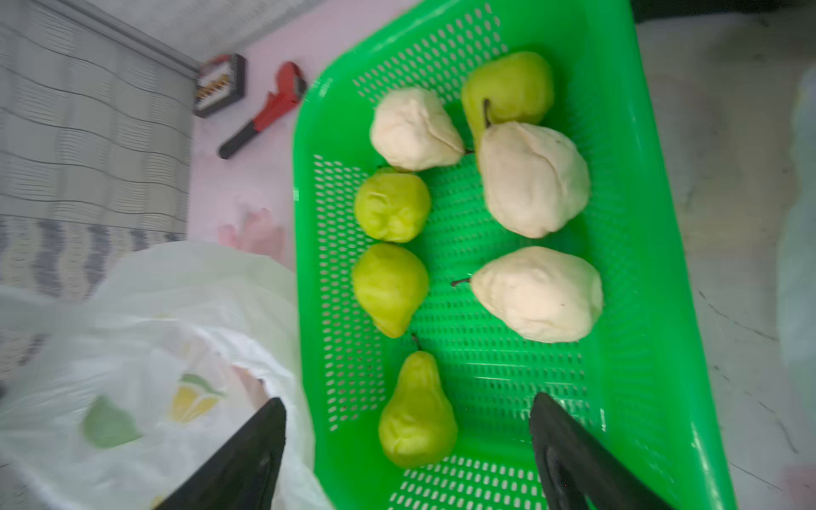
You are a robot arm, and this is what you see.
In 3D, how far are the fingertips from the green pear seen at x=417, y=422?
(a) 344 millimetres (b) 163 millimetres

b

